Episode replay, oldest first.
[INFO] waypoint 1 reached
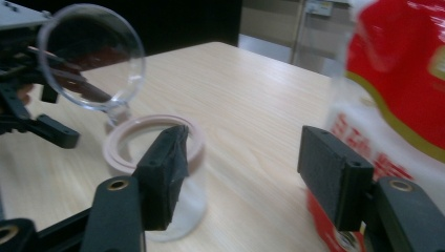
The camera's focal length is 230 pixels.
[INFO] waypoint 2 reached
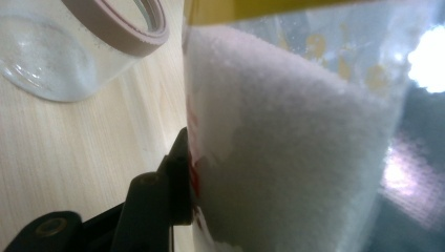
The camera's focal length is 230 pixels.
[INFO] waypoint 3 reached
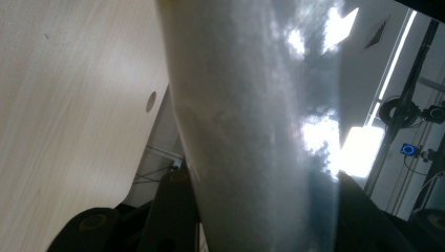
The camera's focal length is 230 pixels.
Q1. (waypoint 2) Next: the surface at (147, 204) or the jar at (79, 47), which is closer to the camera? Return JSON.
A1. {"answer": "surface at (147, 204)"}

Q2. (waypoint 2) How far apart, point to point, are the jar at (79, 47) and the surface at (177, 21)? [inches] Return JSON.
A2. {"answer_in": 12.7}

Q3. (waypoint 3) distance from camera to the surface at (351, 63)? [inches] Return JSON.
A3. {"answer_in": 101.2}

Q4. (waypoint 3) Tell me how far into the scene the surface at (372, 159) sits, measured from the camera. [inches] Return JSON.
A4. {"answer_in": 87.7}

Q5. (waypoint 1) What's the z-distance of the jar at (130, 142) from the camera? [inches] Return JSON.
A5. {"answer_in": 7.5}

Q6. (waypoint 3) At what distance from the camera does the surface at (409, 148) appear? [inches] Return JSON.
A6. {"answer_in": 84.3}

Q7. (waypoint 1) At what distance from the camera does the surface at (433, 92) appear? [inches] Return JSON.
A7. {"answer_in": 4.4}

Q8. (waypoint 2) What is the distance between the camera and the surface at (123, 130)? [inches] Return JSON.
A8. {"answer_in": 8.4}

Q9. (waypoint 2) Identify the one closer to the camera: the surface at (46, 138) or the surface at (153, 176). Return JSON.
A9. {"answer": "surface at (153, 176)"}

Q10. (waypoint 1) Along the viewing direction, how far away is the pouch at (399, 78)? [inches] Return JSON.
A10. {"answer_in": 5.2}

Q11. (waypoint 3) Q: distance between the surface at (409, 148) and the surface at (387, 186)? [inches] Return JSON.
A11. {"answer_in": 16.0}

